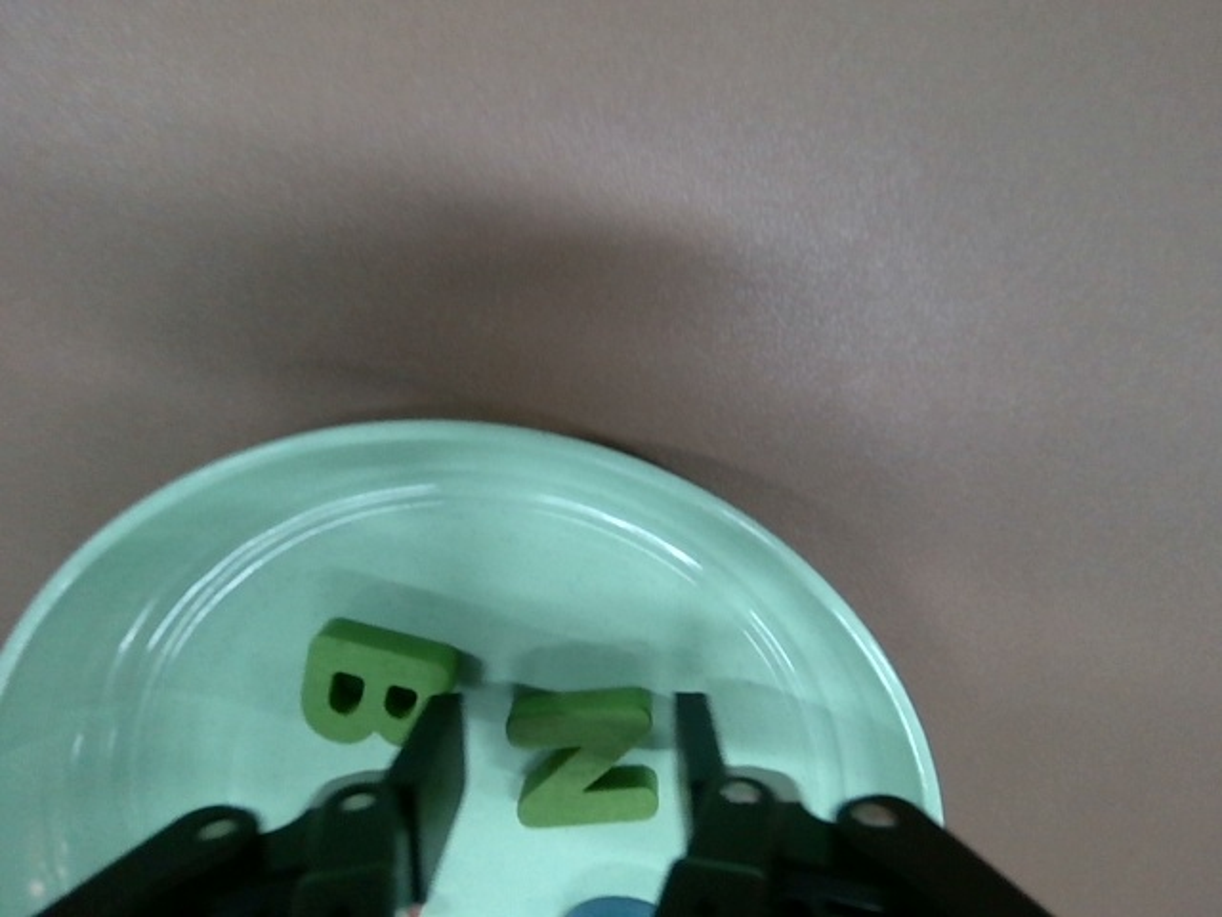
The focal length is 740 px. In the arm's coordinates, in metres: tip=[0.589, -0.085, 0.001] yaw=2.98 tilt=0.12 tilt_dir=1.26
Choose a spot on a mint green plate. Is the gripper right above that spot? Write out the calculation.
Mint green plate: at (566, 562)
Going straight down, the gripper lands at: (566, 730)
Error right in the image ≈ 0.001 m
Error up in the image ≈ 0.040 m
Image right, in the arm's axes = (cos(yaw), sin(yaw)) = (cos(2.98), sin(2.98)) = (-0.987, 0.161)
Image up, in the arm's axes = (-sin(yaw), cos(yaw)) = (-0.161, -0.987)
Move = error right × image right + error up × image up = 0.001 × (-0.987, 0.161) + 0.040 × (-0.161, -0.987) = (-0.007, -0.039) m
New position = tip + move = (0.589, -0.085) + (-0.007, -0.039) = (0.582, -0.124) m
Length of the move = √((-0.007)² + (-0.039)²) = 0.040 m
Lined up (within 0.02 m)? 0.040 ≥ 0.02, so no
